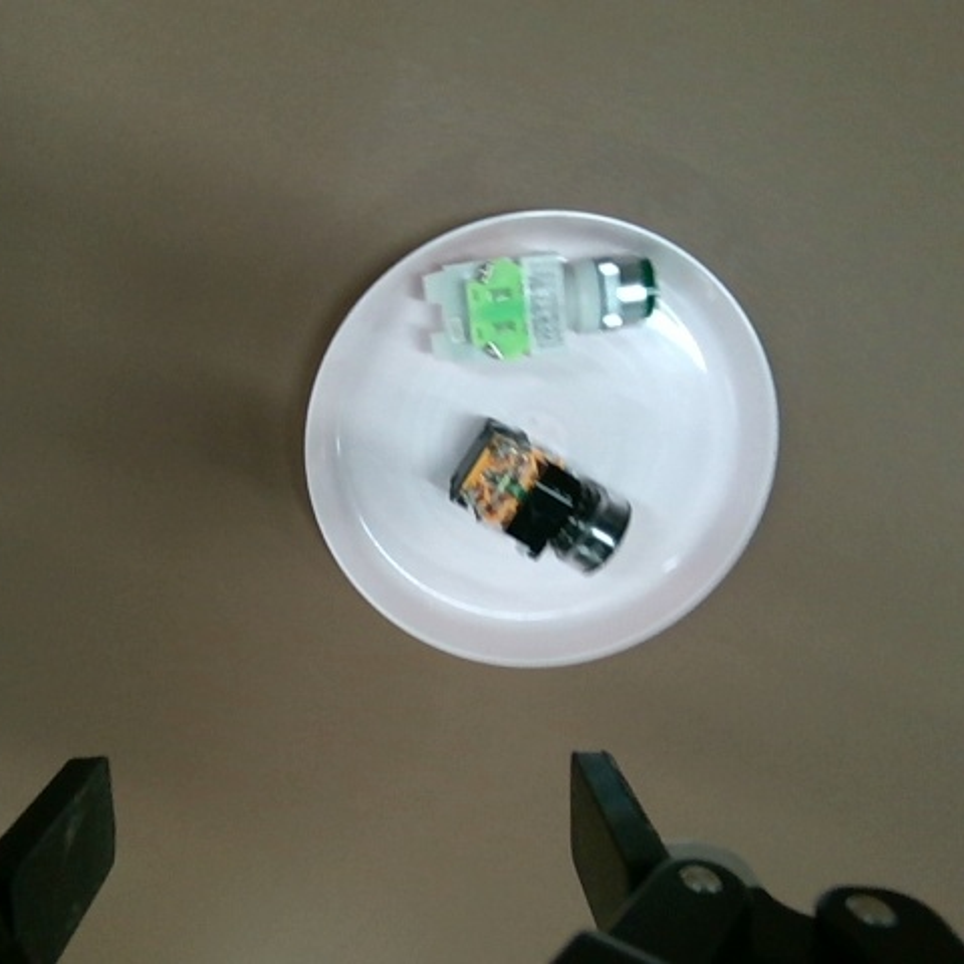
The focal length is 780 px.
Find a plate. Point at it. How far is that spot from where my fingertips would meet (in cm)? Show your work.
Where the fingertips would meet: pixel (341, 768), depth ~ 16.4 cm
Plate: pixel (657, 410), depth ~ 31.0 cm
Forward = object depth - fingertip depth = 31.0 - 16.4 = 14.6 cm
Right of the fingertips ~ 11.7 cm
Down from the fingertips ~ -9.0 cm
Straight-line distance = sqrt(forward**2 + right**2 + down**2) = sqrt(14.6**2 + 11.7**2 + (-9.0)**2) = 20.8 cm
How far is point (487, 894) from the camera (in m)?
0.390
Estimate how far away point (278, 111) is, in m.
0.287
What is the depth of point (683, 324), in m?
0.296
